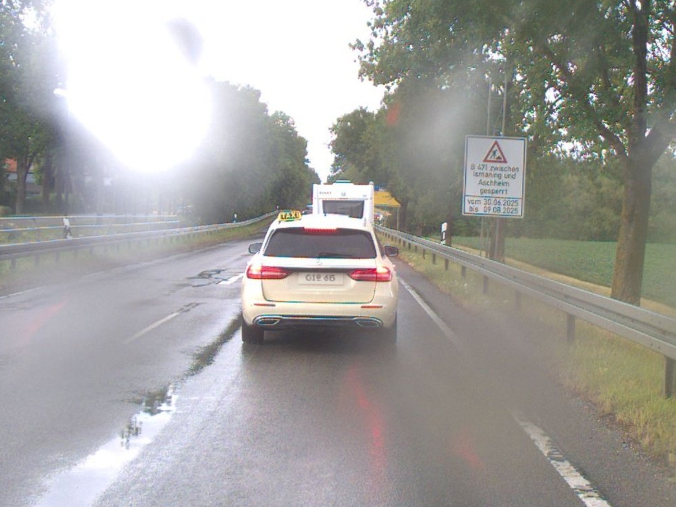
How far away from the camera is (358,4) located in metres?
42.0

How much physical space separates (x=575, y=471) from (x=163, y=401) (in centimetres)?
370

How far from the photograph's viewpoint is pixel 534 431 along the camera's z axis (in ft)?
26.1

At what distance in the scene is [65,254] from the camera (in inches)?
1320

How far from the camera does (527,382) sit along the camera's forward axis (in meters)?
10.2

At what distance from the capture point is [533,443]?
24.6 ft

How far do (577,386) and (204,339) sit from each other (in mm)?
5372

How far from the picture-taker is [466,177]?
118 ft

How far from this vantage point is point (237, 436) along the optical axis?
7745 millimetres

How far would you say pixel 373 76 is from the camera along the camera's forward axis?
41105mm

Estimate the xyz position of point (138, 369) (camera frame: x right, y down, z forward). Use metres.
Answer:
(-1.95, 1.08, 10.94)

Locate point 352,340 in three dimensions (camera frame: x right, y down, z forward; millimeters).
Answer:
(159, 904, 12153)

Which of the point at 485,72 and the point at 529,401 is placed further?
the point at 485,72

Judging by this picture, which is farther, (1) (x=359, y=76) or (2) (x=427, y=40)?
(1) (x=359, y=76)

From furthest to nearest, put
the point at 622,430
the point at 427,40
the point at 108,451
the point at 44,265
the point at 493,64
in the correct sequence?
the point at 493,64
the point at 44,265
the point at 427,40
the point at 622,430
the point at 108,451

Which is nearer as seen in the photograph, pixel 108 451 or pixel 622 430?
pixel 108 451

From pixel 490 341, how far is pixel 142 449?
7.06 meters

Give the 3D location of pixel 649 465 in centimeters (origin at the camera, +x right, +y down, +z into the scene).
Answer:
(197, 128, 696)

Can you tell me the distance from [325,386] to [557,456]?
3.20 metres

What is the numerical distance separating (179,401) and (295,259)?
332 centimetres

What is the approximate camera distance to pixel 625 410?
323 inches

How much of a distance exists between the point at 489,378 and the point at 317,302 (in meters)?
2.47

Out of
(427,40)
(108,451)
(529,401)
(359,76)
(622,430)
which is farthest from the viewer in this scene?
(359,76)
